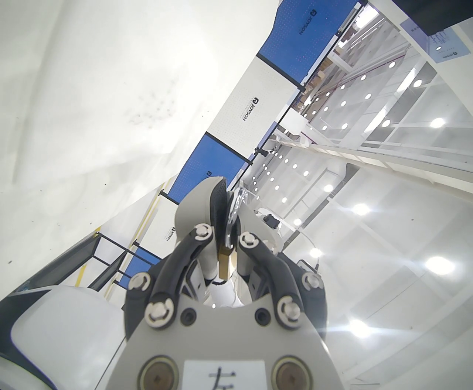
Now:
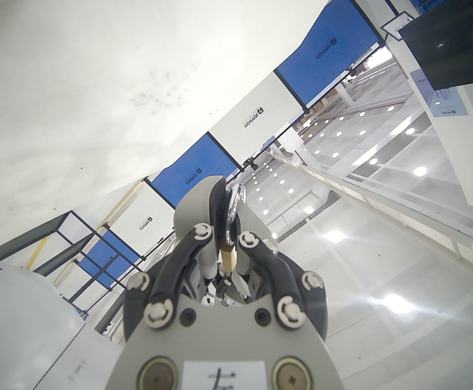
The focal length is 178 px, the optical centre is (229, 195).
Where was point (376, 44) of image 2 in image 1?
[358, 3]
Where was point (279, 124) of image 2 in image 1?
[278, 108]
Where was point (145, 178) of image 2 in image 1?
[161, 192]
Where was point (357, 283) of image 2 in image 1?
[395, 252]
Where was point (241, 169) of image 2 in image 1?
[250, 162]
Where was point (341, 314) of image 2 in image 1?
[384, 286]
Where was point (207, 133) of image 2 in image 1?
[206, 133]
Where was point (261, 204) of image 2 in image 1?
[278, 193]
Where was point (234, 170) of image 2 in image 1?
[243, 165]
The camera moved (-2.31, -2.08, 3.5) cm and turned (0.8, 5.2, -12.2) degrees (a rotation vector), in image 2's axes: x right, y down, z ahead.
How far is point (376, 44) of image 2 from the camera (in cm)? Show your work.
Same point in image 1: (358, 3)
Lens distortion: too large to triangulate
Estimated depth: about 241.1 cm
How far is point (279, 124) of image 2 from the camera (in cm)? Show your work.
Same point in image 1: (278, 108)
Lens distortion: small
Without the rotation = (278, 108) rotated by (-0.8, -5.2, 12.2) degrees = (277, 123)
Disparity in x = 277 - 279 = -2 px, too small to triangulate
Estimated depth: about 293.6 cm
